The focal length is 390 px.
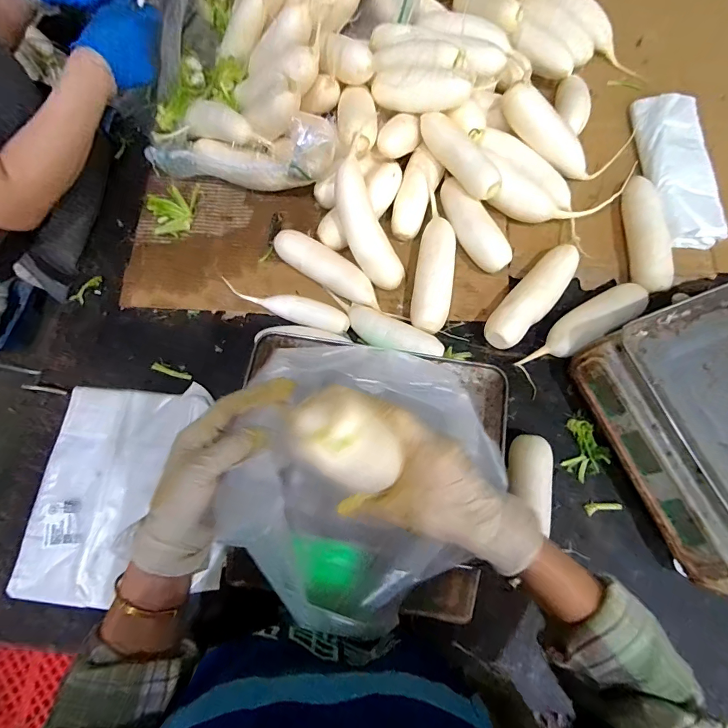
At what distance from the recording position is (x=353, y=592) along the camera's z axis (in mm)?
375

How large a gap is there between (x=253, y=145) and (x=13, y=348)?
119.8cm

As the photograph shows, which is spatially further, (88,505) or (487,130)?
(487,130)

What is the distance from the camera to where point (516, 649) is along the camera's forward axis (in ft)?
1.62

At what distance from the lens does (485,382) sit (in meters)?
0.50

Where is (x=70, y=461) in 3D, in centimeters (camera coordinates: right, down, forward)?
(-40.7, 13.5, 54.4)

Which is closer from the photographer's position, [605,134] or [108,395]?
[108,395]

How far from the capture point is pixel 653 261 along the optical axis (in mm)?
596

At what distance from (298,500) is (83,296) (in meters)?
0.48

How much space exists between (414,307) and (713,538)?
1.523 ft

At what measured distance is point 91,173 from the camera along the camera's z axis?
0.66 m

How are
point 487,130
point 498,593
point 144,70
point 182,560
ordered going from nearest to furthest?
point 182,560, point 498,593, point 144,70, point 487,130

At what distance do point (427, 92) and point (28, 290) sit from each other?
53.96 inches

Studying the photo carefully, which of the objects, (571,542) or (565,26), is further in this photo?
(565,26)

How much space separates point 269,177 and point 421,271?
28.5 cm

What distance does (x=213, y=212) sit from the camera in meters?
0.68

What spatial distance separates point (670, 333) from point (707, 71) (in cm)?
59.9

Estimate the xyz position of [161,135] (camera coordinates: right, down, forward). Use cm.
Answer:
(-33.4, -37.7, 64.9)

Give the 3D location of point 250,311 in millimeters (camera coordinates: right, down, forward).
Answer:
(-183, -85, 634)

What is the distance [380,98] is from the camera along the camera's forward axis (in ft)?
2.04

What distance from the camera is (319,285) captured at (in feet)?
2.14

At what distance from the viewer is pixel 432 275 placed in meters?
0.59

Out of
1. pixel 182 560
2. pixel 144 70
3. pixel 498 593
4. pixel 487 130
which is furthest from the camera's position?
pixel 487 130
